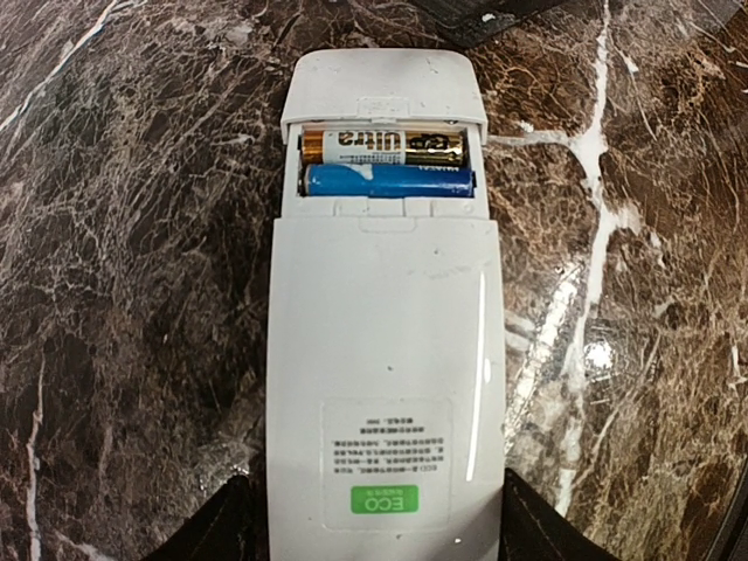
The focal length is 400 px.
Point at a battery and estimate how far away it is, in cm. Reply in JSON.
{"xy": [325, 180], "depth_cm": 9.6}
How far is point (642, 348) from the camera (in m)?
0.10
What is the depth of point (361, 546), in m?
0.08
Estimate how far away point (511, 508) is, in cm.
7.7
